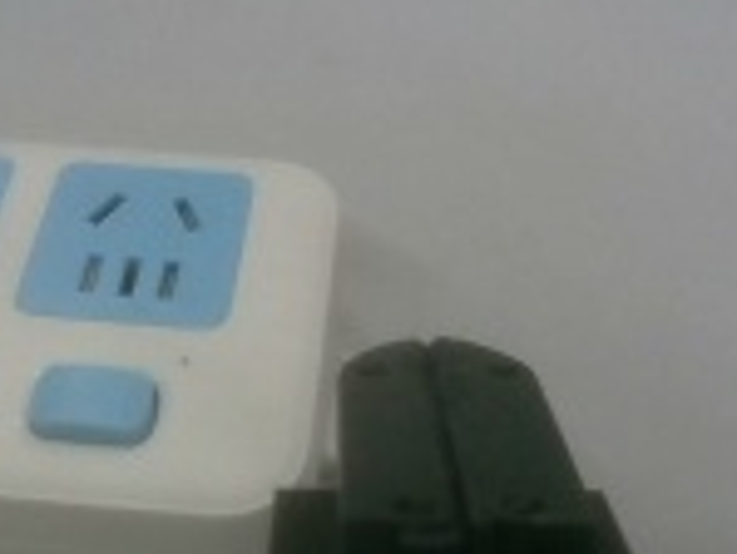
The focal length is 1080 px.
Could you tell me how far apart point (541, 205) and point (86, 353) really are? A rough figure will do. Tell me briefly. Answer: Looks like 10 cm.
At what distance from the camera does point (86, 353) appear? A rough figure will do. Tell me briefly. Answer: Approximately 16 cm.
Work out which of point (299, 383) and point (625, 289) is closer to the camera. Tell me briefly. Answer: Going with point (299, 383).
Depth reading at point (452, 378)? A rough figure will do. Tell me briefly. Answer: Depth: 11 cm.
Can you estimate how far point (160, 279) is from point (348, 353)? A rough figure will do. Tell me briefly. Answer: Roughly 4 cm.
I'd like the distance from the camera to point (348, 353). A rough figure will do. Tell me briefly. Answer: Point (348, 353) sits about 20 cm away.
What is the direct line distance between point (299, 383) and point (625, 289)? A rough figure will do. Tell me briefly. Answer: Somewhere around 8 cm.
i need the depth for point (160, 279)
A rough figure will do. Tell me briefly. Answer: I'd estimate 17 cm.
